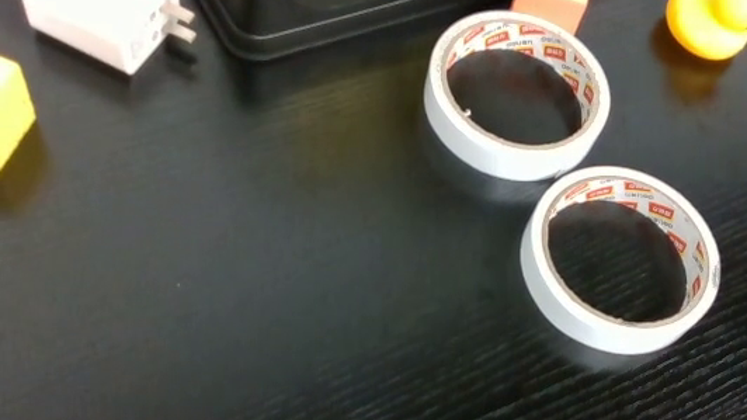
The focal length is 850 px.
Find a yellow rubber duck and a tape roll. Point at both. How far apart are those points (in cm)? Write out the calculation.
Yellow rubber duck: at (712, 17), depth: about 47.5 cm
Tape roll: at (510, 31), depth: about 45.5 cm
Offset in the image plane: about 11.5 cm
Depth offset = 47.5 - 45.5 = 2.0 cm
Straight-line distance = sqrt(offset in the image plane^2 + depth offset^2) = sqrt(11.5^2 + 2.0^2) = 11.7 cm
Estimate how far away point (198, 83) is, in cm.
41.8
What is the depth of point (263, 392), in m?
0.35
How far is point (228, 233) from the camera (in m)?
0.38
